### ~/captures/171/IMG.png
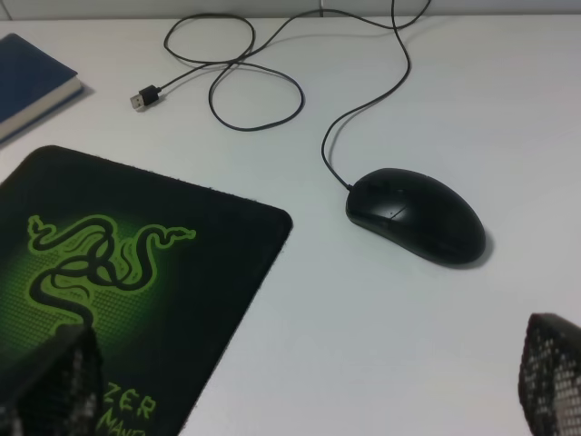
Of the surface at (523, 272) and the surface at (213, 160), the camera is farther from the surface at (213, 160).
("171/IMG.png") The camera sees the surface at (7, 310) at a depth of 43.0 centimeters.
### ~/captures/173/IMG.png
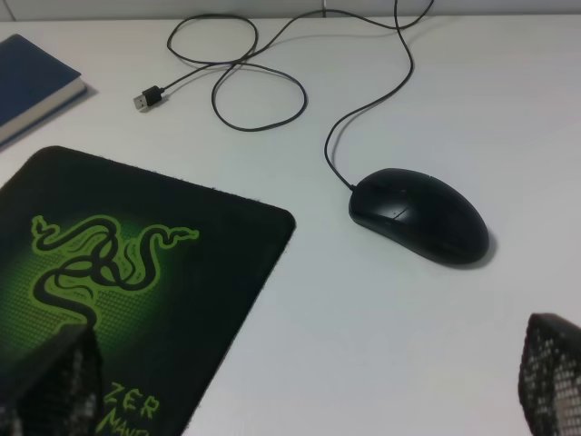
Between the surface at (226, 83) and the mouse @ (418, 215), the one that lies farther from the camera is the surface at (226, 83).
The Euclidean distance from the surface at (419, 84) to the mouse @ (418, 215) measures 19.7 centimeters.
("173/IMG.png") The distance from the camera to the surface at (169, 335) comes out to 40.5 centimeters.
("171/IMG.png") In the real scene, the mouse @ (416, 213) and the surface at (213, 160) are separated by 20.1 centimeters, point to point.
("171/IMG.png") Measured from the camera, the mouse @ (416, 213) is 41.4 centimeters away.
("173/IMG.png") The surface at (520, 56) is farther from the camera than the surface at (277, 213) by 9.9 centimeters.
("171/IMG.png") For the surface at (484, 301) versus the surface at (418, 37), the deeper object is the surface at (418, 37).
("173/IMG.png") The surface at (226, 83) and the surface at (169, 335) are 29.5 centimeters apart.
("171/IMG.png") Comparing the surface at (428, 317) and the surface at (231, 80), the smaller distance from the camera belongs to the surface at (428, 317).
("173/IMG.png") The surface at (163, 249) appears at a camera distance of 45.5 centimeters.
